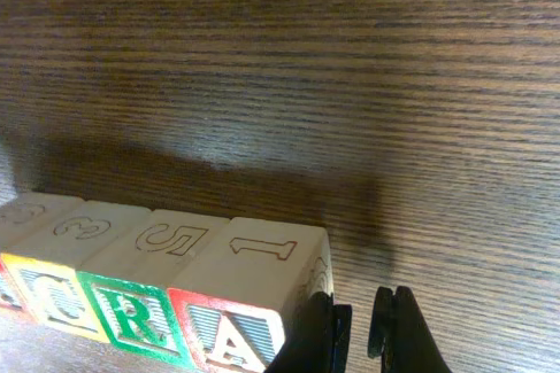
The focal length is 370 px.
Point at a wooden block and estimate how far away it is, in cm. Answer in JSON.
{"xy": [240, 290], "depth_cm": 8.6}
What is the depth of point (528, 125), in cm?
7.4
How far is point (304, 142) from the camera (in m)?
0.09
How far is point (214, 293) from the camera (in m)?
0.09
